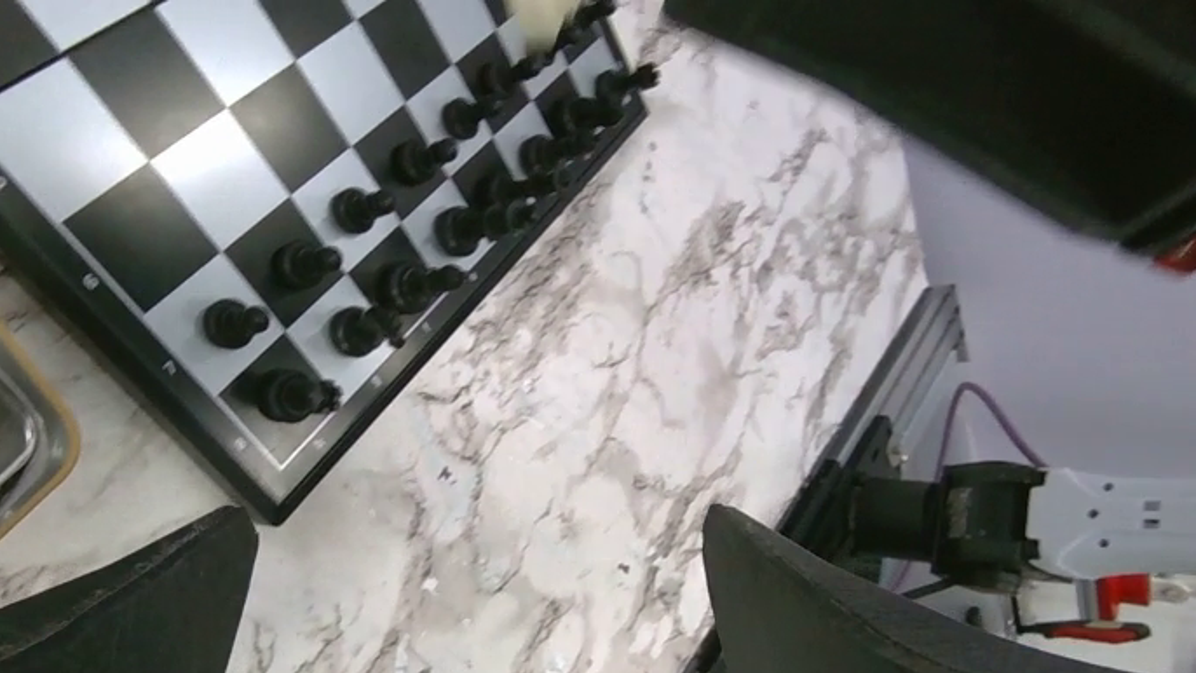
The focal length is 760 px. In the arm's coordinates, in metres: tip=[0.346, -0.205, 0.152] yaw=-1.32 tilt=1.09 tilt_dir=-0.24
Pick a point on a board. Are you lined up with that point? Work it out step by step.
Board: at (149, 135)
Spot straight below the gripper: (218, 492)
Error right in the image ≈ -0.028 m
Error up in the image ≈ 0.106 m
Image right, in the arm's axes = (cos(yaw), sin(yaw)) = (cos(-1.32), sin(-1.32)) = (0.248, -0.969)
Image up, in the arm's axes = (-sin(yaw), cos(yaw)) = (0.969, 0.248)
Move = error right × image right + error up × image up = -0.028 × (0.248, -0.969) + 0.106 × (0.969, 0.248) = (0.096, 0.053) m
Target = tip + move = (0.346, -0.205) + (0.096, 0.053) = (0.442, -0.152) m
Length of the move = √(0.096² + 0.053²) = 0.110 m
Lined up (within 0.02 m)? 0.110 ≥ 0.02, so no
